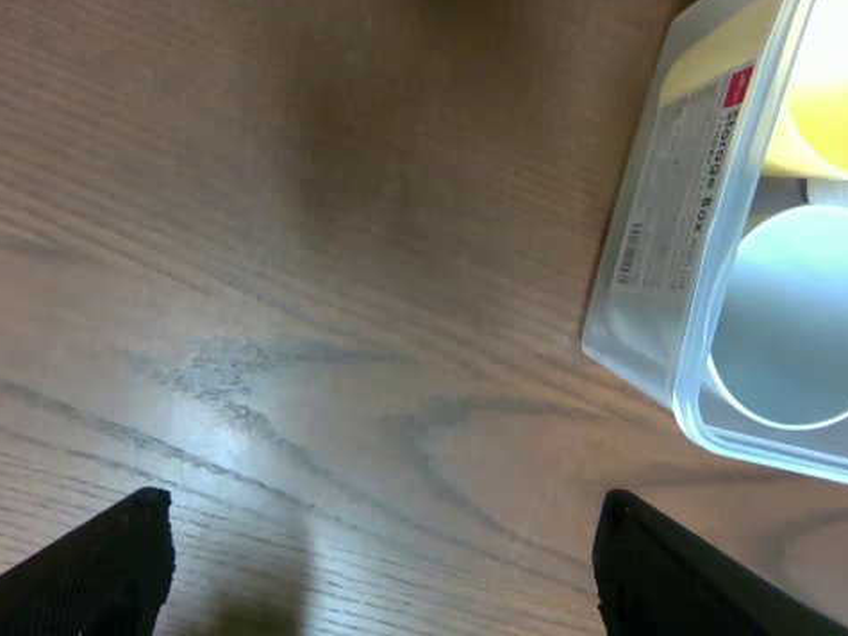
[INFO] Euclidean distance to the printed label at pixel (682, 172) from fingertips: 7.0 inches
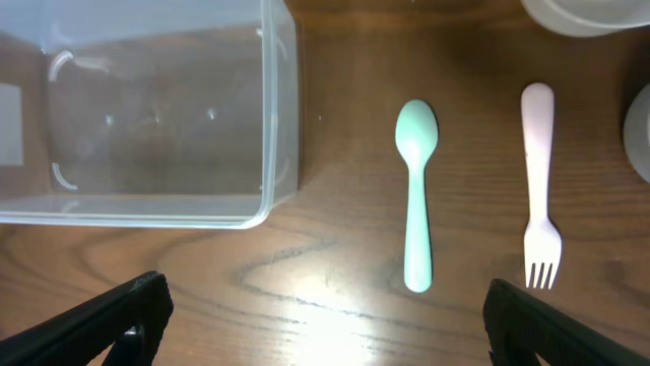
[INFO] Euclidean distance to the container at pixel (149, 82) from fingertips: 12.5 inches
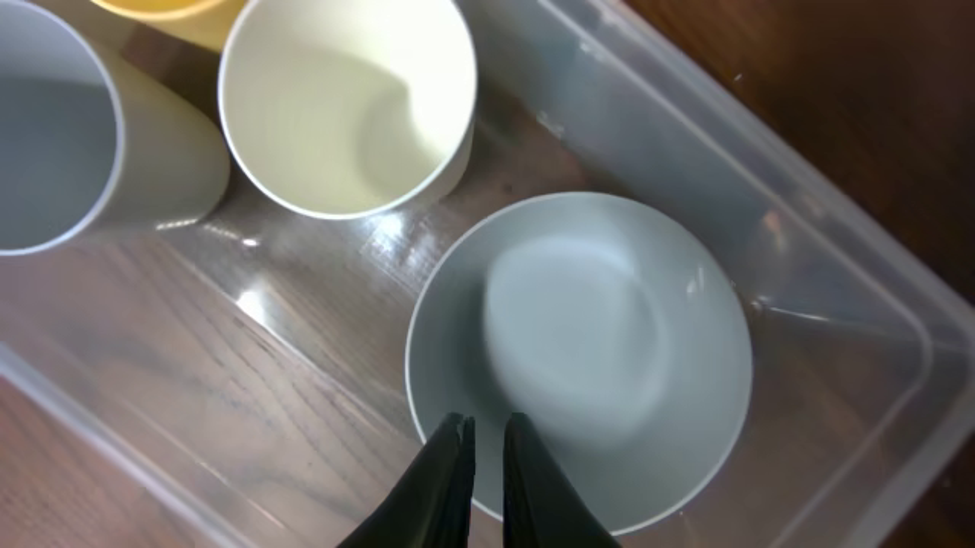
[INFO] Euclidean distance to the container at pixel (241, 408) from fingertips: 7.6 inches
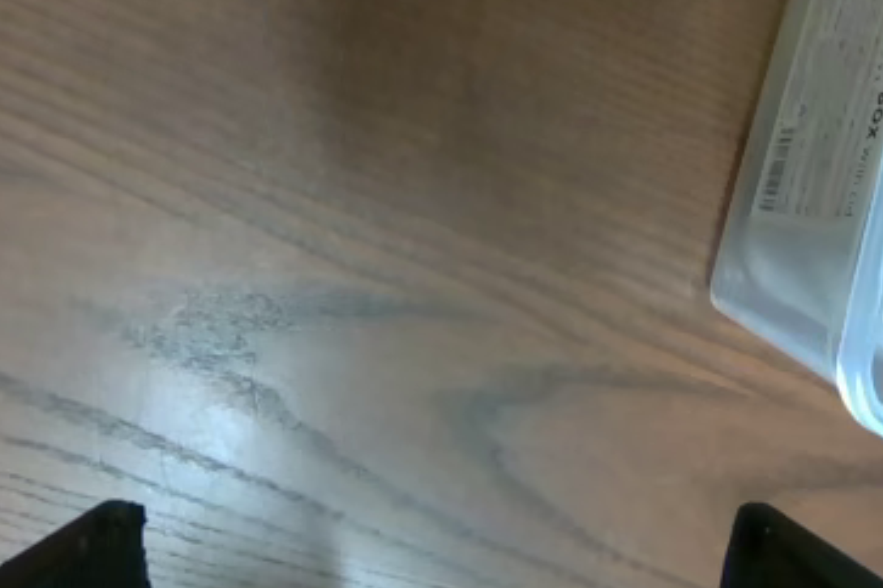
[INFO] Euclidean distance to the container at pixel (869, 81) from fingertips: 6.5 inches
